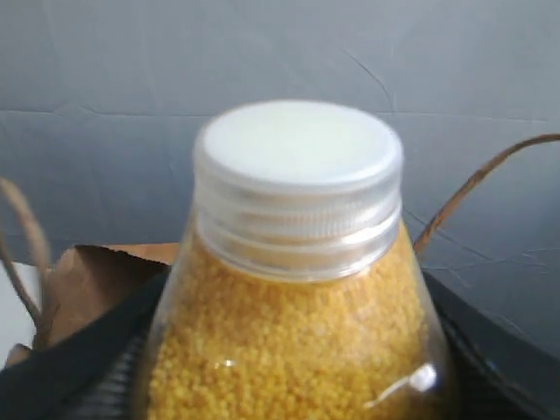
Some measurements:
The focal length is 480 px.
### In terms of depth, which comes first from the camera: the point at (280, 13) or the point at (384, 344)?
the point at (384, 344)

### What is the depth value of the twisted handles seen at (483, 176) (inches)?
28 in

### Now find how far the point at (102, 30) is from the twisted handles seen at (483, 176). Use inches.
24 in

